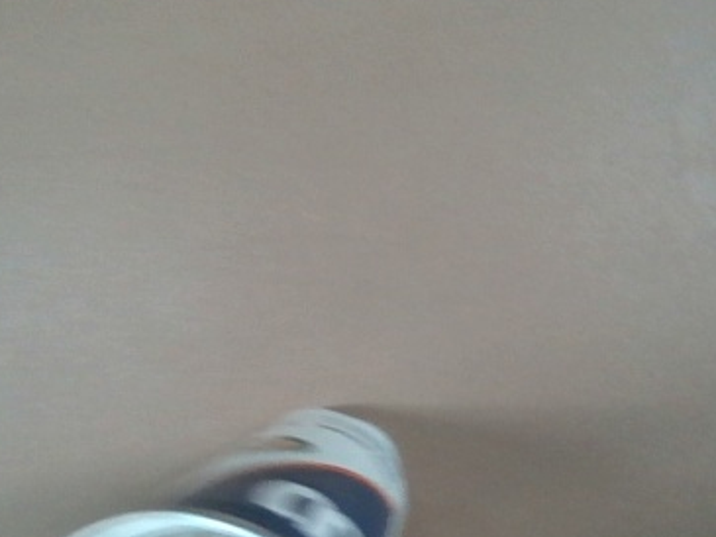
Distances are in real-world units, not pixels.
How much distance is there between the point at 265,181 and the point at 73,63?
113 mm

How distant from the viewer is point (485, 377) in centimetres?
35.1

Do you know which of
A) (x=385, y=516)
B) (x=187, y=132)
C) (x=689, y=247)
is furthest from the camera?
(x=187, y=132)

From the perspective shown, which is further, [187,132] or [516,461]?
[187,132]

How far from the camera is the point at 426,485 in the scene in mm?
350

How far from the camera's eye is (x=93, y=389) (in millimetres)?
377

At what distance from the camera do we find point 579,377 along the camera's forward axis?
0.344 meters

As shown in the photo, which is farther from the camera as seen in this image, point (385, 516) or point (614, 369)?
point (614, 369)

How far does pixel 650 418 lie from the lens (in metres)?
0.338

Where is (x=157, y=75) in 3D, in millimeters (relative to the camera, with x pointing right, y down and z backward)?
(-96, -92, -383)

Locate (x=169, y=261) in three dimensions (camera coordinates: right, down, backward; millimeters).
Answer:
(-91, -3, -376)

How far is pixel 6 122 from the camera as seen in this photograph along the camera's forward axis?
0.393m

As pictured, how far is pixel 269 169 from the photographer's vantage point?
14.67 inches

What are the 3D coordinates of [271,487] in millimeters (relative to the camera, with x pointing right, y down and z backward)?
(-23, 58, -197)

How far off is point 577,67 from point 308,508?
0.830 ft

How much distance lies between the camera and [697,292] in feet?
1.115

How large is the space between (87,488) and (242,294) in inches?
4.94

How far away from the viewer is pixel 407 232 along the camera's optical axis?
1.185 feet

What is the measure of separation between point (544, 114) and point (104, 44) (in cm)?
21.5

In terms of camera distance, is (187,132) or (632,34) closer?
(632,34)

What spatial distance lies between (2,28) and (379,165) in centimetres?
20.1

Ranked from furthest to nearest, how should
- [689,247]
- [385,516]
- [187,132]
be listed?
1. [187,132]
2. [689,247]
3. [385,516]

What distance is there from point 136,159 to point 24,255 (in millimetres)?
75
